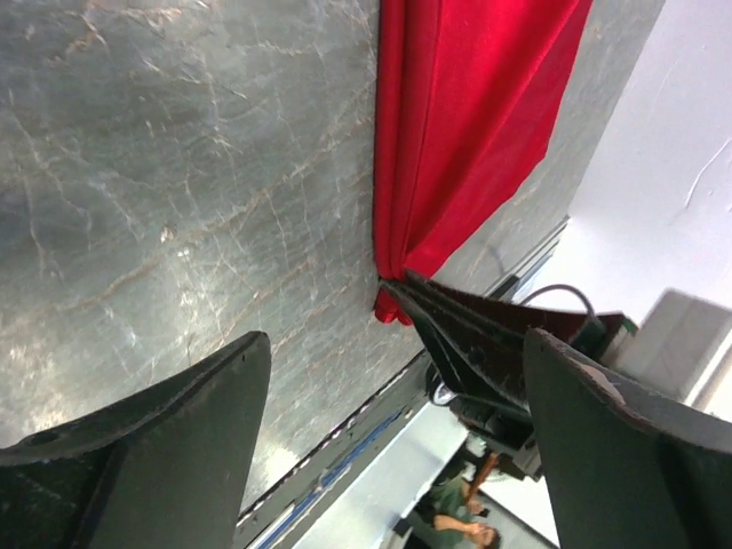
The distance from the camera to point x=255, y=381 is 135 mm.
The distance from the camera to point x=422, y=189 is 258 mm.
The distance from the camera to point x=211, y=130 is 143 mm.
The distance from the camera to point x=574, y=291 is 790 mm.
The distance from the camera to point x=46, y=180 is 115 mm.
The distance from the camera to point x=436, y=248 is 321 mm.
